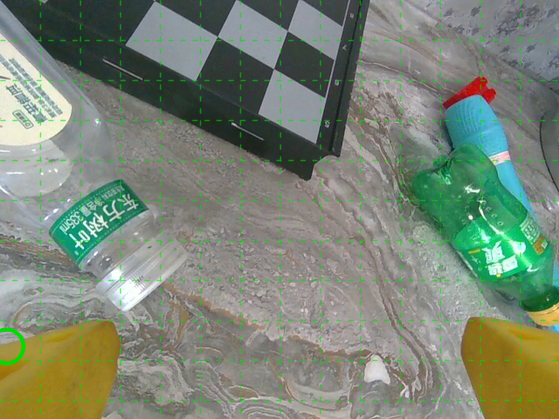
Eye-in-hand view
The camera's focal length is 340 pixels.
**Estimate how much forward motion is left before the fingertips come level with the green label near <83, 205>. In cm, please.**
6

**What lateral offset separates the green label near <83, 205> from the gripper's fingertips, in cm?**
left by 8

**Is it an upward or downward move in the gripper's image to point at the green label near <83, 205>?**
up

